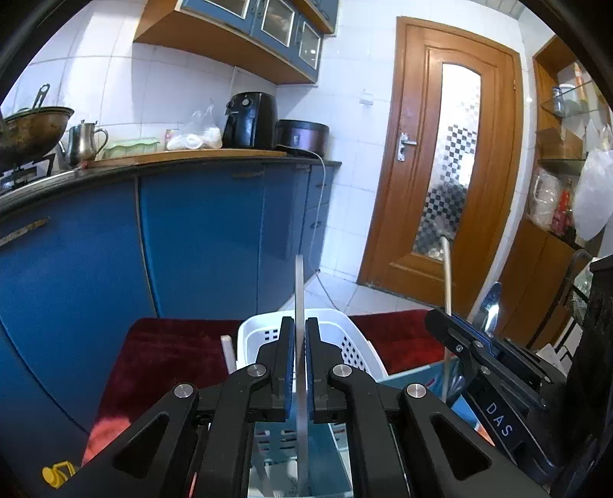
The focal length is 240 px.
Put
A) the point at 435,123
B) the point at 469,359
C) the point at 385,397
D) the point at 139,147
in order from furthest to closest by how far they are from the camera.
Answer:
the point at 435,123 > the point at 139,147 > the point at 469,359 > the point at 385,397

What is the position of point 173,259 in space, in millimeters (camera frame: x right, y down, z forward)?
(-319, -6, 528)

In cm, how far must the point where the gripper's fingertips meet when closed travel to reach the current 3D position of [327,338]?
16.6

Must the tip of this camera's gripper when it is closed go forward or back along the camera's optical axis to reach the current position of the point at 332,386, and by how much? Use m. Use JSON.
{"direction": "back", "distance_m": 0.053}

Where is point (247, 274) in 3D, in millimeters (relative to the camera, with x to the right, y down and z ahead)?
(-204, 46, 876)

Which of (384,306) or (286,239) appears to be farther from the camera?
(384,306)

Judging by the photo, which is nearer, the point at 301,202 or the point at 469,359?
the point at 469,359

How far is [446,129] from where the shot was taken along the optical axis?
3.395 ft

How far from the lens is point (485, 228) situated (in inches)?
44.38

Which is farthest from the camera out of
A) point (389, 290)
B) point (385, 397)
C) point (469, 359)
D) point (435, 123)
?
point (389, 290)

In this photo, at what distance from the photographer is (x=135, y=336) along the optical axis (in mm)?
287

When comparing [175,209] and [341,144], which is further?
[341,144]

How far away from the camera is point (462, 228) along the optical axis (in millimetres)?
1204

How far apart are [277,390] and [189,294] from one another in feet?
2.044

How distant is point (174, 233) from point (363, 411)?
56.4 cm

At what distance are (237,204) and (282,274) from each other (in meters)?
0.543

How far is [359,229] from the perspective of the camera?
1.509 metres

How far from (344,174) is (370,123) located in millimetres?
380

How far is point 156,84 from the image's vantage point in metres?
0.638

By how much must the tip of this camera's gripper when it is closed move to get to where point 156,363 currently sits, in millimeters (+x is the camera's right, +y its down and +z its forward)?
(-197, 103, 125)

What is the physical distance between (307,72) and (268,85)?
0.314 m

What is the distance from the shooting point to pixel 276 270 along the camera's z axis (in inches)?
42.84

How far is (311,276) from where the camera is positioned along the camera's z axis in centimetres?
160.7

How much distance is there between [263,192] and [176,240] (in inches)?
15.15

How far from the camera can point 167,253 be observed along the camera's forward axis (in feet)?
1.652

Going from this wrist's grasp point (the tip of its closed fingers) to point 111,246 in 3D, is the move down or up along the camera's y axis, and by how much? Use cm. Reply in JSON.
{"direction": "up", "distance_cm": 6.7}

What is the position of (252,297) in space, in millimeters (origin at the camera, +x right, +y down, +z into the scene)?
(-205, 144, 962)
